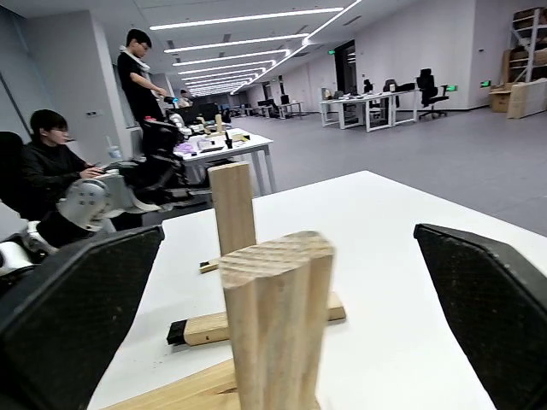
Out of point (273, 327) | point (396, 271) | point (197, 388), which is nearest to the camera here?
point (273, 327)

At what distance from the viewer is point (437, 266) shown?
0.277ft

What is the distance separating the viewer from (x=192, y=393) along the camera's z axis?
0.26 meters

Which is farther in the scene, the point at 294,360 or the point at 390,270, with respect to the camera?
the point at 390,270

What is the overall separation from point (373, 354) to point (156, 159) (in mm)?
353

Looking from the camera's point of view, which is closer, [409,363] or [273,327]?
[273,327]

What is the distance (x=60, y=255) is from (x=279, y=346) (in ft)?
0.31

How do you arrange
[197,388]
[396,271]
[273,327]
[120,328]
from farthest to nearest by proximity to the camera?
[396,271] → [197,388] → [273,327] → [120,328]

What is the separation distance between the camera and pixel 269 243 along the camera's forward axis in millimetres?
135

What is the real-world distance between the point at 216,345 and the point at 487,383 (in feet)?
1.11

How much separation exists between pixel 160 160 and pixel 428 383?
1.289ft

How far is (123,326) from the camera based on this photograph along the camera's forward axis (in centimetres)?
7.5

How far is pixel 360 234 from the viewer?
21.16 inches

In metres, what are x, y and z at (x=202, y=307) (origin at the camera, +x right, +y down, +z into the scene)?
(-0.131, 0.146, 0.422)

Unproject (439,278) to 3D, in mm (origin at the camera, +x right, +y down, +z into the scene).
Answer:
(50, 20, 83)

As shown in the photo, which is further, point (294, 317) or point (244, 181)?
point (244, 181)

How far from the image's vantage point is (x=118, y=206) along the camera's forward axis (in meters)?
0.35

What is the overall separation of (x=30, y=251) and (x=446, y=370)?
504 mm

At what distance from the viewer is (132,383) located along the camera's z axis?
12.44 inches

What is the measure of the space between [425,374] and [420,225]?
250mm

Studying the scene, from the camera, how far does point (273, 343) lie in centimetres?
11.9

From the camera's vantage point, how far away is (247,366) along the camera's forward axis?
0.12 metres

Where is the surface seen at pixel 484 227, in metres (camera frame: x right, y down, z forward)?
(0.365, 0.018, 0.472)
